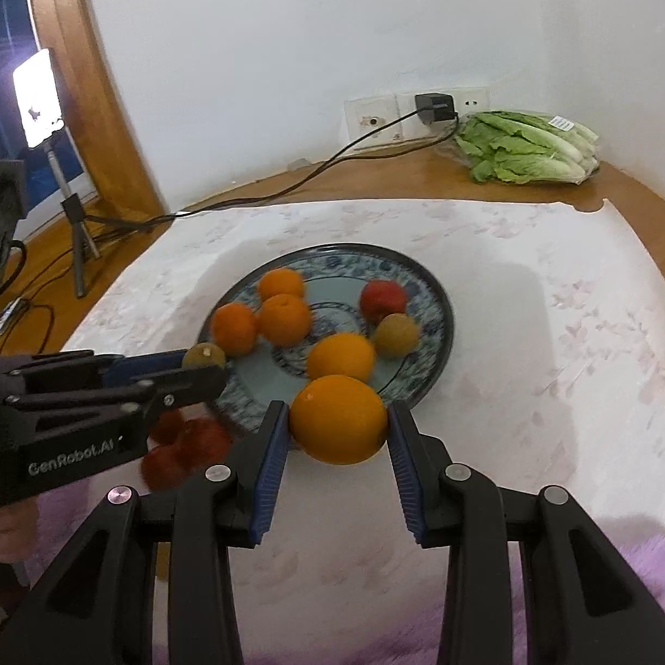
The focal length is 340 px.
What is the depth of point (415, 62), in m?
0.41
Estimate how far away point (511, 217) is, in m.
0.29
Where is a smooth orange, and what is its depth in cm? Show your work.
Position in the image: (283, 315)
Opposite edges: (257, 320), (311, 320)
Apparent size = 311 − 257 = 54 px
Real size ≈ 3.5 cm
Distance = focal length × real size / apparent size = 340 × 3.5 / 54 = 22.0 cm
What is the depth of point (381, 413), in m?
0.11
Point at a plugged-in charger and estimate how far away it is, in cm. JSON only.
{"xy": [434, 107], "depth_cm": 40.1}
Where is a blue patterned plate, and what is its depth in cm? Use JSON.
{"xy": [334, 271], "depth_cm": 27.1}
